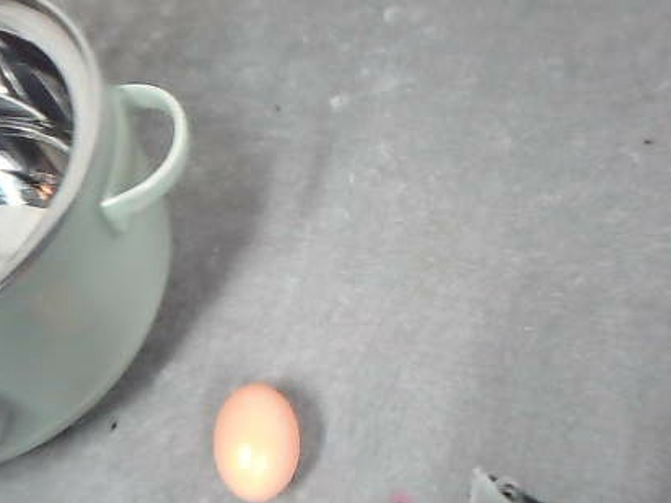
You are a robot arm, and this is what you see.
need width of the egg at <256, 440>
Give it in cm. No need to be exact. Format: JSON
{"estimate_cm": 4}
Looking at this photo, what's the depth of the egg at <256, 440>? Give it in cm. No need to be exact. Format: JSON
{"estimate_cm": 35}
